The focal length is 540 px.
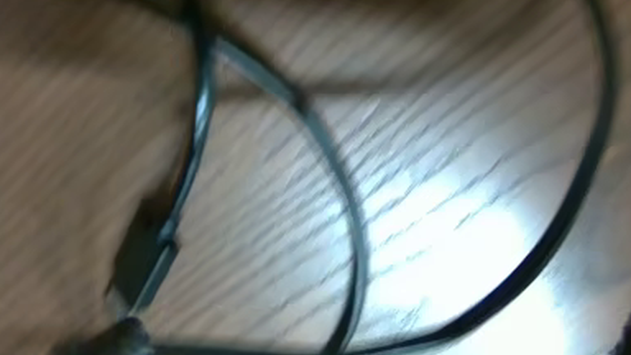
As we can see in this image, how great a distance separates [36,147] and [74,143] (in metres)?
0.011

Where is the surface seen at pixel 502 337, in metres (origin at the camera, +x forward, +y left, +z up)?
(0.185, -0.067, -0.058)

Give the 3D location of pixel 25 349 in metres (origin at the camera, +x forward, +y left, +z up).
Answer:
(0.188, 0.096, -0.057)

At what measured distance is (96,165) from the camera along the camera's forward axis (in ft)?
0.537

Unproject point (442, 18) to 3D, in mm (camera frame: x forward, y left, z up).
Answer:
(146, -36, 44)

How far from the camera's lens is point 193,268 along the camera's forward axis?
0.578ft

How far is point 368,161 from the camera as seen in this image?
162 mm

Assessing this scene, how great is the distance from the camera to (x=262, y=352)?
0.188 metres

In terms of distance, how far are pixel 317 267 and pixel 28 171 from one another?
90 millimetres

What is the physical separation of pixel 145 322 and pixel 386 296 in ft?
0.265

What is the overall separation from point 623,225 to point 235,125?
130mm

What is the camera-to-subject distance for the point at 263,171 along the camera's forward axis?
16.4cm

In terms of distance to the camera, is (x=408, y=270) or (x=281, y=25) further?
(x=408, y=270)

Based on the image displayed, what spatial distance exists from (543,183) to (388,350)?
79mm

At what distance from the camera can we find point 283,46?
15.0 cm

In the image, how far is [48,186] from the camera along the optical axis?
0.167 metres

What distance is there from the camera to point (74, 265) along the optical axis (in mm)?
176

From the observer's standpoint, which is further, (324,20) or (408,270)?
(408,270)

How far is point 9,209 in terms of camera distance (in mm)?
169

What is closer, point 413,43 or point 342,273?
point 413,43

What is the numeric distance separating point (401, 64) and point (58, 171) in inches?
4.13
